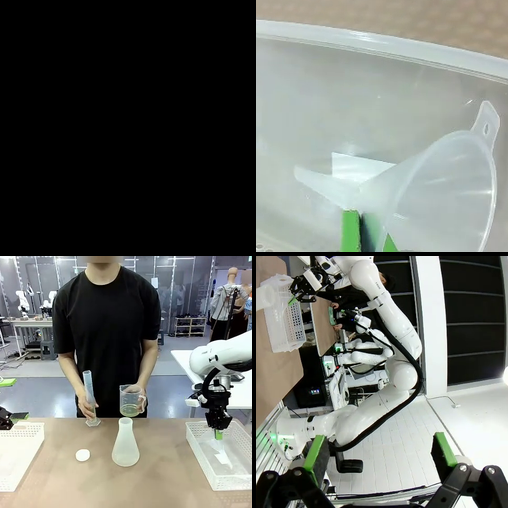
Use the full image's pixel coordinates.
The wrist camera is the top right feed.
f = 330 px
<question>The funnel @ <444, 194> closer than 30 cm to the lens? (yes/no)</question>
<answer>Yes</answer>
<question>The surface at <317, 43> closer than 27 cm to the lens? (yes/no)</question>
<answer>Yes</answer>
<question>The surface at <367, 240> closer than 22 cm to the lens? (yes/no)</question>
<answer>Yes</answer>
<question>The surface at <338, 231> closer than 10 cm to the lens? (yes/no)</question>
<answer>No</answer>
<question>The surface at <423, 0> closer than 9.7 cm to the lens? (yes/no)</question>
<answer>No</answer>
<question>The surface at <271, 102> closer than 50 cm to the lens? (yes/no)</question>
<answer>Yes</answer>
